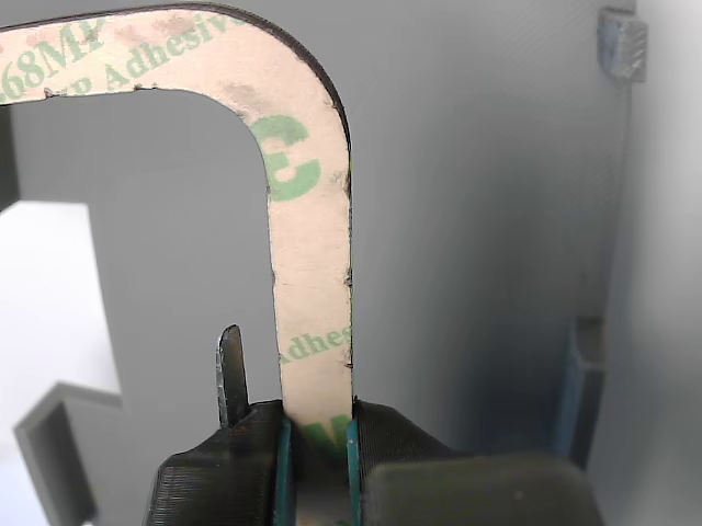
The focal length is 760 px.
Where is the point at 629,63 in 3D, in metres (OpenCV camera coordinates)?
(0.051, -0.042, 0.130)

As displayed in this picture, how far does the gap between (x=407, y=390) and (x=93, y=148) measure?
11.1cm

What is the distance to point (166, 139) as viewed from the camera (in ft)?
0.624

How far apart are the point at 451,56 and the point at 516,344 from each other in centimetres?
7.5

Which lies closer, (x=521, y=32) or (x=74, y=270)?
(x=521, y=32)

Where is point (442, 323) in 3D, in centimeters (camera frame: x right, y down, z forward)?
(2.0, 1.1, 19.5)

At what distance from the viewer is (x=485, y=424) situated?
0.203m

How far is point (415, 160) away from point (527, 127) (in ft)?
0.094

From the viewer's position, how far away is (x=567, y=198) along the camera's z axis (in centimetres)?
17.2

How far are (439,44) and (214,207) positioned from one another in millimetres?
74

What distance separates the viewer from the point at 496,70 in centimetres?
16.3

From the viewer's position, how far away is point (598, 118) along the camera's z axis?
161 millimetres

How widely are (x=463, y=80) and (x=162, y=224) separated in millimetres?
91

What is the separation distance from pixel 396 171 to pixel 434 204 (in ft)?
0.040

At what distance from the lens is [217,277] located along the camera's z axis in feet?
0.679

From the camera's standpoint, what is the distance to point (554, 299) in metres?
0.184

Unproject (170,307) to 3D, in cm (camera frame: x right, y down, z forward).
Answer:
(-5.6, 0.8, 21.4)

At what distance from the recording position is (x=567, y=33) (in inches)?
6.06

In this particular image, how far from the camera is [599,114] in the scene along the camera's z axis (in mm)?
161
